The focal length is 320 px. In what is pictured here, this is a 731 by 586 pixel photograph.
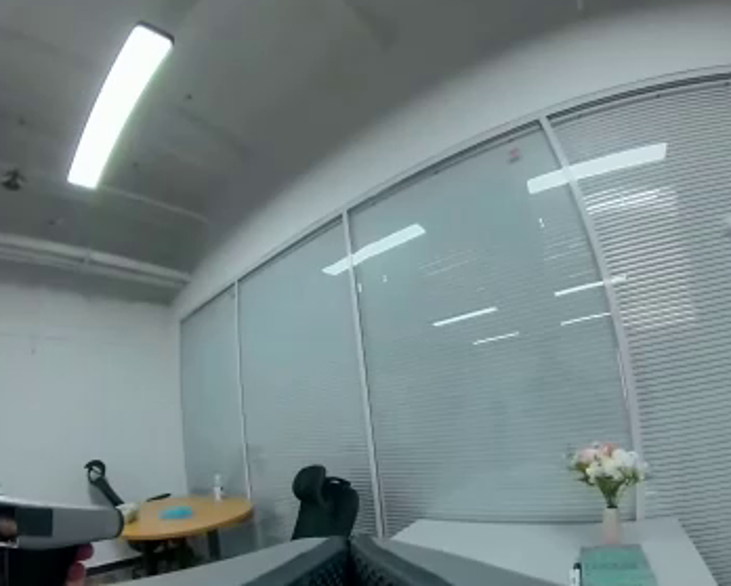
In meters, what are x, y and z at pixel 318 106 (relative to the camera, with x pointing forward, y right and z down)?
(2.615, -0.370, -1.588)

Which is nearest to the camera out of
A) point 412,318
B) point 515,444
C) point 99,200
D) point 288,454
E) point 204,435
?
point 515,444

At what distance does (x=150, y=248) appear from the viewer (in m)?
3.295

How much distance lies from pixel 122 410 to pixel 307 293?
2.325 metres

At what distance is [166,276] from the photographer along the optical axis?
3062 millimetres

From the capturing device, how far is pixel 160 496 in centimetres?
233.0

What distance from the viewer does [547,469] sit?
40.52 inches

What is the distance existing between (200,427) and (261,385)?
1038mm

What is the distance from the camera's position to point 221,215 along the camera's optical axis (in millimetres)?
3128

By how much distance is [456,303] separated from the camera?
1473mm

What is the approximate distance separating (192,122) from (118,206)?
50.32 inches

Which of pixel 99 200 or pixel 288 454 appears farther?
pixel 99 200

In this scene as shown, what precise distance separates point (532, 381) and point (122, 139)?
384.0 centimetres

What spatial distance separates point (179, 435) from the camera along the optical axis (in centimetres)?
274.9

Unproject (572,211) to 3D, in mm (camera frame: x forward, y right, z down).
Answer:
(1286, 880, -387)

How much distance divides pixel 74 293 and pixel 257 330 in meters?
2.266

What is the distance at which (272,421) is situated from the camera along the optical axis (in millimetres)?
1965

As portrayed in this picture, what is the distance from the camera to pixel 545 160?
1419 mm

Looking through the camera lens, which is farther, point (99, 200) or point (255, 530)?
point (99, 200)

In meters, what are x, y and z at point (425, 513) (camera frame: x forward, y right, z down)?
(1.228, 0.299, 1.003)

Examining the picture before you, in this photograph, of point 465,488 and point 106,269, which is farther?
point 106,269

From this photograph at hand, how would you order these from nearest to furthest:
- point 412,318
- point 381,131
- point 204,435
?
point 412,318 < point 381,131 < point 204,435

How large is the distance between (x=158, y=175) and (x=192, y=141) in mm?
647
